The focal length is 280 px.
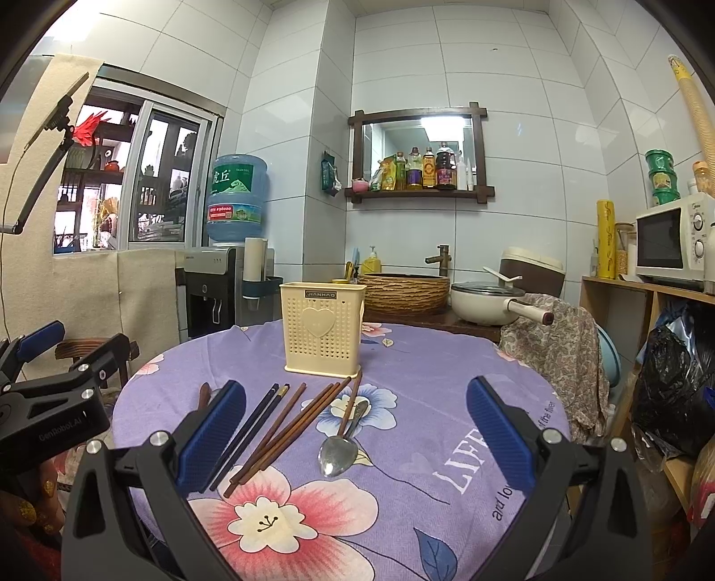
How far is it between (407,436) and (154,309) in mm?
1134

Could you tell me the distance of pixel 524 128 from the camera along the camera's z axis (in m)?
1.004

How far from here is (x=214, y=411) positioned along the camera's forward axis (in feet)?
0.262

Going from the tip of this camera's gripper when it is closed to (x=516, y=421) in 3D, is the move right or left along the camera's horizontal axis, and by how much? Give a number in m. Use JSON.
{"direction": "right", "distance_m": 0.051}

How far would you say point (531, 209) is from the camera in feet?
3.544

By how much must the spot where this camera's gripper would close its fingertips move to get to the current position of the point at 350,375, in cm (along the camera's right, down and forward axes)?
(-1.3, 8.7, 32.8)

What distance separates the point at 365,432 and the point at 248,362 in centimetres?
30.0

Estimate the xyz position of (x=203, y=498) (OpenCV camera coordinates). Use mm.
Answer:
(-132, 168, 162)

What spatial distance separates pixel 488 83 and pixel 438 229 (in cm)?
95.1

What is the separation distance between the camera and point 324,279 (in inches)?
51.43

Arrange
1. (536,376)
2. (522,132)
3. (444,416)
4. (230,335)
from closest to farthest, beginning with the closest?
(444,416) → (536,376) → (230,335) → (522,132)

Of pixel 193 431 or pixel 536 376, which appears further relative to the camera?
pixel 536 376

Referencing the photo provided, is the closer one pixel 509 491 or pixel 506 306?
pixel 509 491

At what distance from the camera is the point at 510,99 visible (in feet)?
3.259

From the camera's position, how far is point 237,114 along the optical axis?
1163mm

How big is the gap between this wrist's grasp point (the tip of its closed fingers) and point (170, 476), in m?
0.096

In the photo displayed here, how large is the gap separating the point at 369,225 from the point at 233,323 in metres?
0.849

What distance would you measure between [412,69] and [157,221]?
1.617m

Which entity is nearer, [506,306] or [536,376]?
[536,376]

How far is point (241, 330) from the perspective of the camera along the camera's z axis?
2.250 feet

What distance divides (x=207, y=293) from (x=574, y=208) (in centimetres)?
174.1

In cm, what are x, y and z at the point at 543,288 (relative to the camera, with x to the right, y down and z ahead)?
(73.8, -5.7, 90.8)

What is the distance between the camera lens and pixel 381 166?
4.188ft

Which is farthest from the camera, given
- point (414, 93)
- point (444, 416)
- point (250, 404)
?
point (414, 93)

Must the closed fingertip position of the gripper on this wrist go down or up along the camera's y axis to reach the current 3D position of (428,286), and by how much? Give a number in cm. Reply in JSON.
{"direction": "up", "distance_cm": 9.6}

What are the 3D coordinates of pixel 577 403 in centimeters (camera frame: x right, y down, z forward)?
(76.2, 35.0, 67.4)

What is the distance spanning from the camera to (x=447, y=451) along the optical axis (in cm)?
24.6
